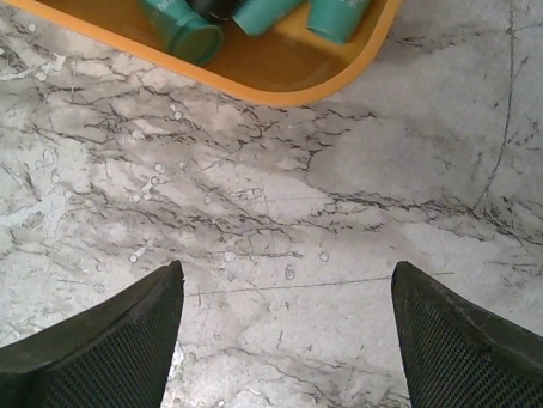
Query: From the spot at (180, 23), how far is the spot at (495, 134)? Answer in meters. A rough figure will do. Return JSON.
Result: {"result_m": 0.18}
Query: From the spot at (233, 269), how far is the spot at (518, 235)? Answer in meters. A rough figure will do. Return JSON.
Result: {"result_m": 0.17}
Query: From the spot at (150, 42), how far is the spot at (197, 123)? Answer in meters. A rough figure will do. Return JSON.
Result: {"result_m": 0.05}
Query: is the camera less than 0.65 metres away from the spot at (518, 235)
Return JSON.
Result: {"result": true}
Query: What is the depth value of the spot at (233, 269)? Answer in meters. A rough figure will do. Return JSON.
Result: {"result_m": 0.27}
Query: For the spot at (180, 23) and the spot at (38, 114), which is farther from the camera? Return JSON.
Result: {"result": "spot at (38, 114)"}
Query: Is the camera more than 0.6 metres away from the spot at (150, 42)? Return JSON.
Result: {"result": false}
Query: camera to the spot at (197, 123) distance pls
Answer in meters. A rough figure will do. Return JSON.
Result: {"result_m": 0.28}
